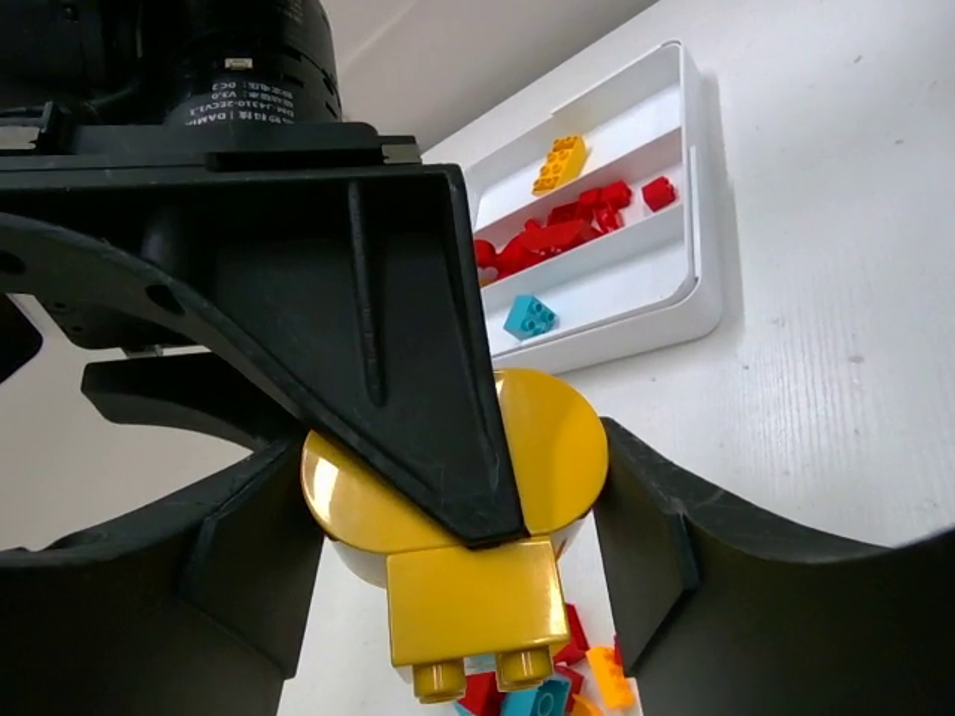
Input: Project the fingertip-to-tray at (702, 224) vector onto the approach axis: how long is it? Reply in plain English.
Output: 0.236 m along the approach axis.
Input: On which side, left or right, of the fingers is the tray at (702, 224)? Reply in plain English.
Output: I'm going with right.
